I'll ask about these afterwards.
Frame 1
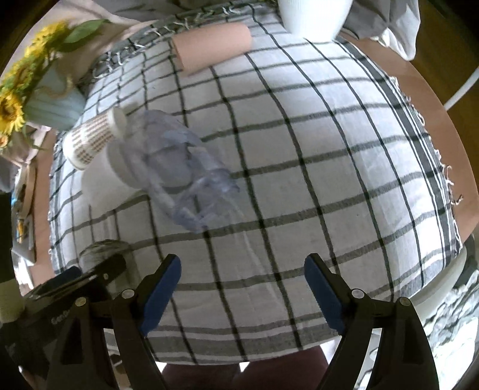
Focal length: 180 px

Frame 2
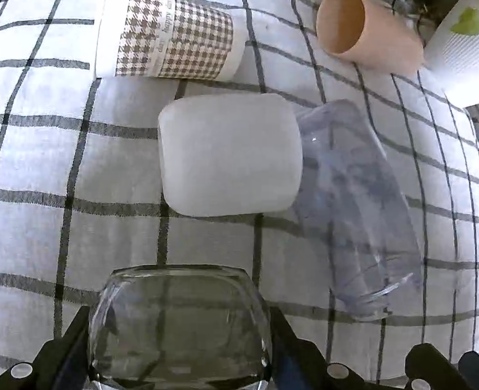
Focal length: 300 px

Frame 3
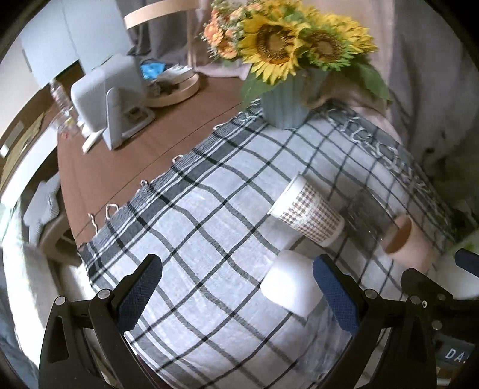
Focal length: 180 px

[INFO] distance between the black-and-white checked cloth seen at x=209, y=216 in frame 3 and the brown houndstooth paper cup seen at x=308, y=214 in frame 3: 14.0 cm
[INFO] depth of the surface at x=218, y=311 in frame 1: 16.4 cm
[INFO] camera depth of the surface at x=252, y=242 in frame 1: 17.1 cm
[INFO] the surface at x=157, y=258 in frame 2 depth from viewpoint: 16.8 cm
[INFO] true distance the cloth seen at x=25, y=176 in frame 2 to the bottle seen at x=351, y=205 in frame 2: 19.2 cm
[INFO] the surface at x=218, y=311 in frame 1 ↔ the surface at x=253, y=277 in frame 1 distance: 5.1 cm
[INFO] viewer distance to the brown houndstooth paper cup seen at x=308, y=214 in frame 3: 21.1 cm
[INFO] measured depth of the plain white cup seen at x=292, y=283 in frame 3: 17.2 cm
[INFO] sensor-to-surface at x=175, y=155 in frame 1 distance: 13.0 cm
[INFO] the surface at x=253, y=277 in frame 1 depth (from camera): 16.5 cm
